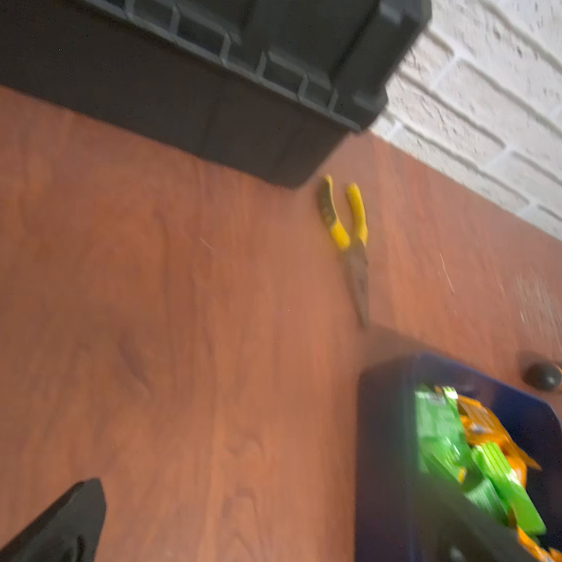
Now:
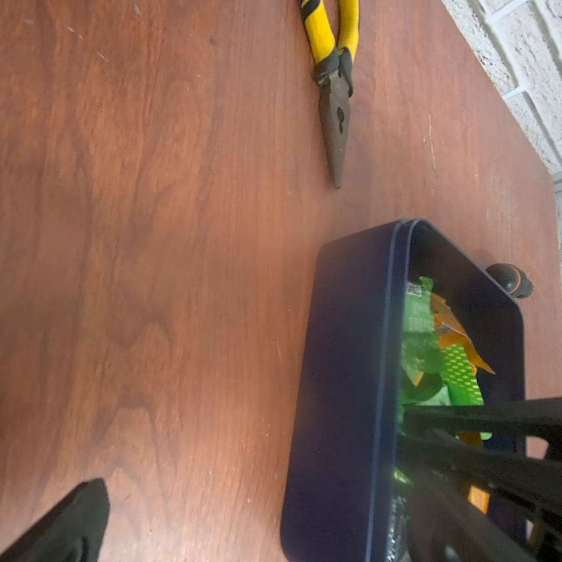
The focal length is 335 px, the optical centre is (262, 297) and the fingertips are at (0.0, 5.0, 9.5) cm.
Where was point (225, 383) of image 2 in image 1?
[299, 479]
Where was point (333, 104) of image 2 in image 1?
[355, 277]
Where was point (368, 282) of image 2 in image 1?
[392, 399]
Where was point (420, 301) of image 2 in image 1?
[445, 409]
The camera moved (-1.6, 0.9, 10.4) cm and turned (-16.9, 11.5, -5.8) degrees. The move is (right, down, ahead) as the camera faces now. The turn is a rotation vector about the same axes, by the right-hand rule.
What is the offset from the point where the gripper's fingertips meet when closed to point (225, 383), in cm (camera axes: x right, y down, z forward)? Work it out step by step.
Same point in image 1: (299, 479)
Lens distortion: small, but non-square pixels can throw off triangulation
Depth: about 16.5 cm
Right of the camera: about -1.8 cm
Down from the camera: about 4.0 cm
From the fingertips = (right, down, depth) - fingertips = (-1.8, 4.0, 16.5) - (0.0, 5.0, 9.5) = (-1.8, -1.0, 7.0) cm
Would closing now pinch that exact spot? no
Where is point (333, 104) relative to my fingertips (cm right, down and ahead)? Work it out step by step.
Same point in image 1: (355, 277)
Lens distortion: small, but non-square pixels can throw off triangulation
Depth: about 22.5 cm
Right of the camera: about 4.8 cm
Down from the camera: about -12.1 cm
From the fingertips = (right, down, depth) - fingertips = (4.8, -12.1, 22.5) - (0.0, 5.0, 9.5) = (4.8, -17.1, 13.0) cm
Would closing now pinch that exact spot? no
